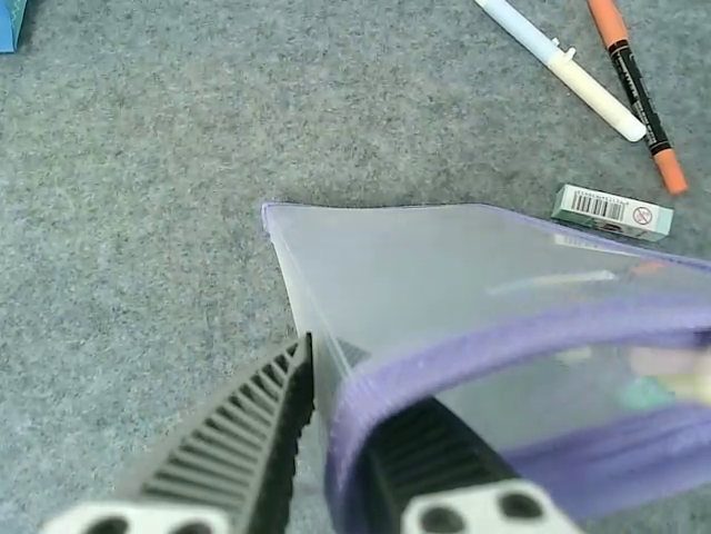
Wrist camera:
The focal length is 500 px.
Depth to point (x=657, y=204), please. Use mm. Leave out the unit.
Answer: 293
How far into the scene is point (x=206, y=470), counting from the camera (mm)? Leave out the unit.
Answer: 85
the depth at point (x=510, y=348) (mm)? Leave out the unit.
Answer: 94
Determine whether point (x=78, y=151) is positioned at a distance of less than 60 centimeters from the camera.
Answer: Yes.
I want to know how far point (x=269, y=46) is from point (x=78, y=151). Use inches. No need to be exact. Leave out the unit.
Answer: 6
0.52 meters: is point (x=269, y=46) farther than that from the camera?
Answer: No.
